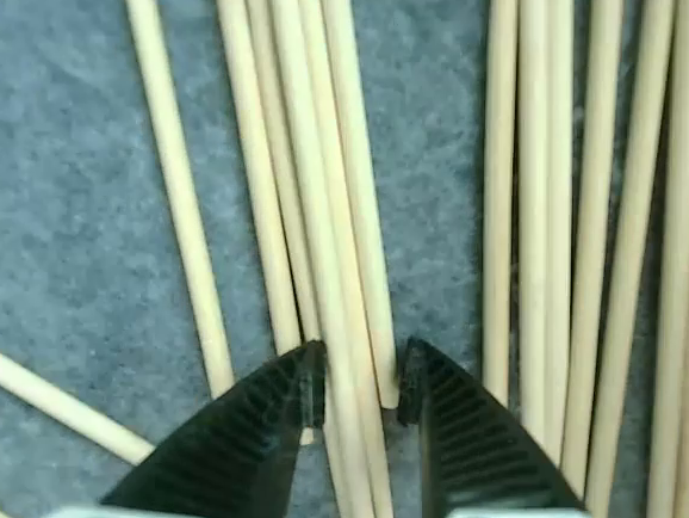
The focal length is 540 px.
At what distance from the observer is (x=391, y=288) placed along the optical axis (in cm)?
12.3

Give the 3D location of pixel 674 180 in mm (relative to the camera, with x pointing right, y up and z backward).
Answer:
(71, 17, -114)

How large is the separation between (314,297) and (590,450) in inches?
3.04

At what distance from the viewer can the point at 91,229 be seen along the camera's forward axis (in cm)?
12.2

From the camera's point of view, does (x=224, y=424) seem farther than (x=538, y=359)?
No

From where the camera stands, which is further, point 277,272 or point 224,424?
point 277,272

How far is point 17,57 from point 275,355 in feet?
0.277

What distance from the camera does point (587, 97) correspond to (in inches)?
4.46

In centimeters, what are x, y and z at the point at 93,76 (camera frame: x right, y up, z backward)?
(-5.3, 3.8, -11.5)

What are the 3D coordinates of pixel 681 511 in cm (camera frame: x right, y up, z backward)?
(8.3, -6.2, -13.0)

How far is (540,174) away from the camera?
0.373 feet

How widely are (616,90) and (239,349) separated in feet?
0.334

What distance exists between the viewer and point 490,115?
0.370 feet

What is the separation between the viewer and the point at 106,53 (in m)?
0.114

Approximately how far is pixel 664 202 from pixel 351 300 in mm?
73

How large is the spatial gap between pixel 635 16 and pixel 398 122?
0.054 m

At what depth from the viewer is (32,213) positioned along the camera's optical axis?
0.121m

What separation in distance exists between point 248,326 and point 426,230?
4.7 centimetres

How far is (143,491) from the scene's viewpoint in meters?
0.082

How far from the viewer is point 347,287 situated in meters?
0.121
